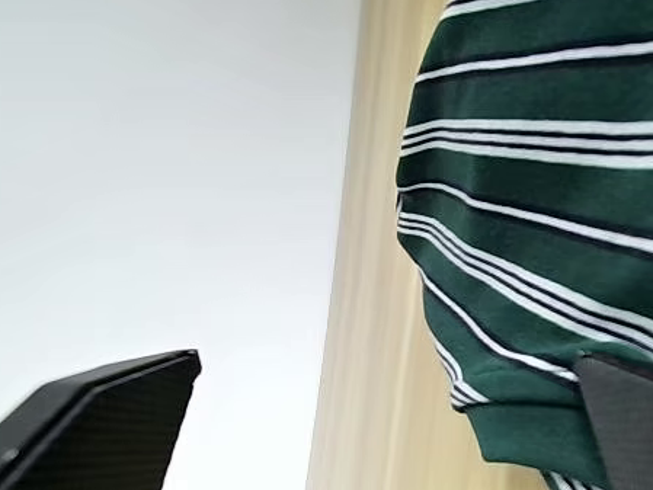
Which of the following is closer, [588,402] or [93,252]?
[588,402]

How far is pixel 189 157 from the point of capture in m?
0.548

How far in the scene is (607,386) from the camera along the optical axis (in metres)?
0.073

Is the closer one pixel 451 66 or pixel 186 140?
pixel 451 66

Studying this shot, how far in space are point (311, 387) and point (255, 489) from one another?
144 millimetres

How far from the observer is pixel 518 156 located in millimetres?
157

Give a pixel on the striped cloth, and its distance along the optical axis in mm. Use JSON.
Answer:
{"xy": [636, 195], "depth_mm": 107}

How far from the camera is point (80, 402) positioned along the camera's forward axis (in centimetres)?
6.6

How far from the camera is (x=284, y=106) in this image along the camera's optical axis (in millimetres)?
572

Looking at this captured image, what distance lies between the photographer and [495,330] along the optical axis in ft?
0.513

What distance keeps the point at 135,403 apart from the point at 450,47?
0.196 meters

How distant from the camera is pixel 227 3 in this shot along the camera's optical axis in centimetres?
57.1

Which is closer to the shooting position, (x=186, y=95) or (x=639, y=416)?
(x=639, y=416)

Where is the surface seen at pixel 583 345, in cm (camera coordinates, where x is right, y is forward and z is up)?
(7.0, 11.1, -2.7)

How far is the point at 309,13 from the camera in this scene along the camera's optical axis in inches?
23.03

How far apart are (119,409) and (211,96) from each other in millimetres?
532

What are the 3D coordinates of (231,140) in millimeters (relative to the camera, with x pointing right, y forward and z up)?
(-108, 559, 120)

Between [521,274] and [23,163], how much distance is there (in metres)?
0.542
